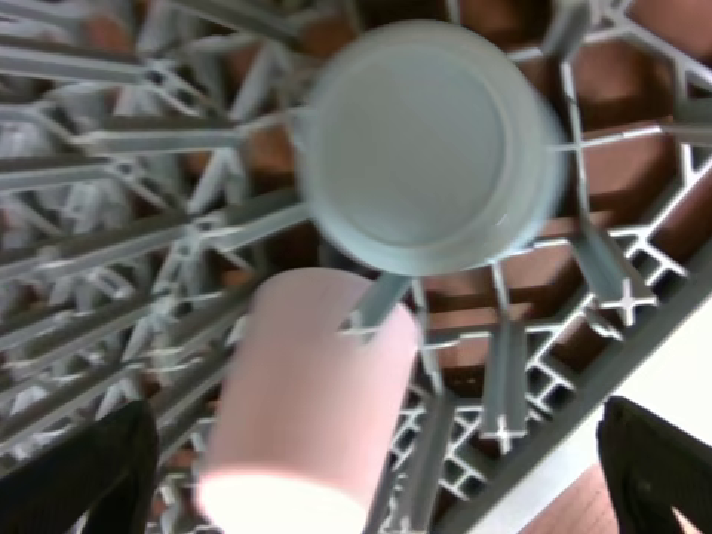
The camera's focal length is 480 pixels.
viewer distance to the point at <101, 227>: 11 inches
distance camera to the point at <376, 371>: 7 inches
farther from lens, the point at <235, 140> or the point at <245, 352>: the point at <235, 140>
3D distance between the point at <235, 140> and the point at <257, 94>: 1 inch
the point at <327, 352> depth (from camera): 7 inches
